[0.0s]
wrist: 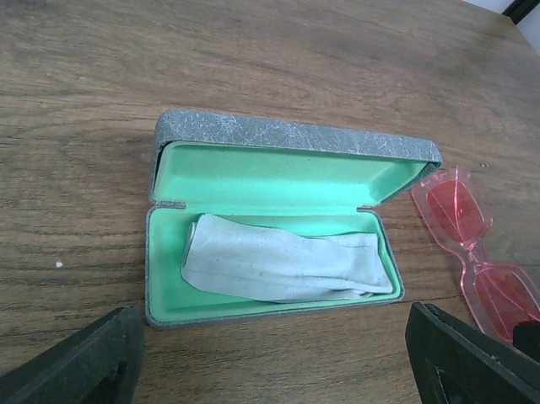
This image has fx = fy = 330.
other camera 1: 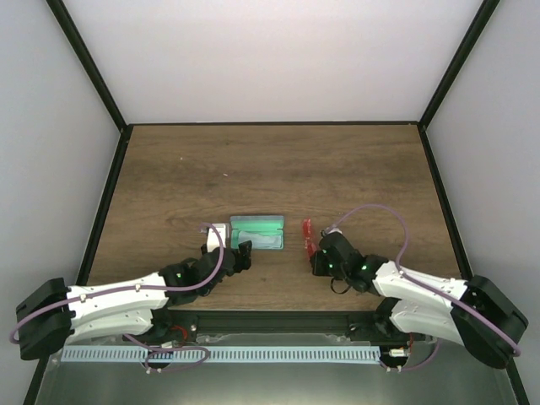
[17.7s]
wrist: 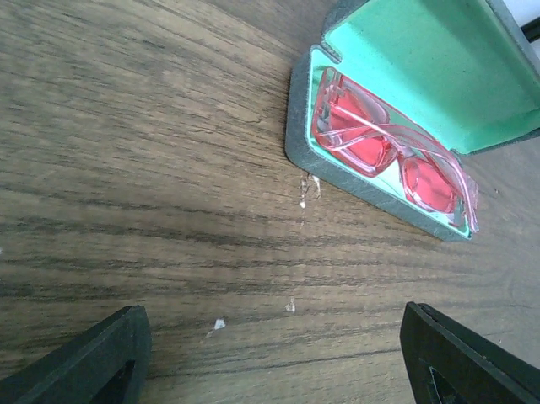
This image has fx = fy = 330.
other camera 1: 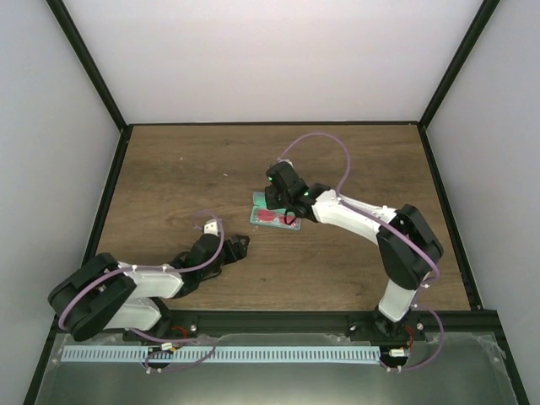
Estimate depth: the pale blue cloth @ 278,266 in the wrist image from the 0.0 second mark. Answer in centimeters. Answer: 20.1 centimeters
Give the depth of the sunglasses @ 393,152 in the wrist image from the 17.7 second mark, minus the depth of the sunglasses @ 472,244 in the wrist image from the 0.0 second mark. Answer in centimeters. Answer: -9.6 centimeters
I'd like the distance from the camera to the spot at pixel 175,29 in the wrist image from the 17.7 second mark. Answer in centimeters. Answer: 13.7 centimeters
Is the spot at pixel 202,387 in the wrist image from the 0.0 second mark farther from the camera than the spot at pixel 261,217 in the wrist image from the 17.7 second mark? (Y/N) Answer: Y
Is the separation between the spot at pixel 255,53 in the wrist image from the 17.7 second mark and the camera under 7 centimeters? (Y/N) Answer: N
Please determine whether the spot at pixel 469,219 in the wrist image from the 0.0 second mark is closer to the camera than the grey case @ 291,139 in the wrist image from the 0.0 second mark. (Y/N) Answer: N
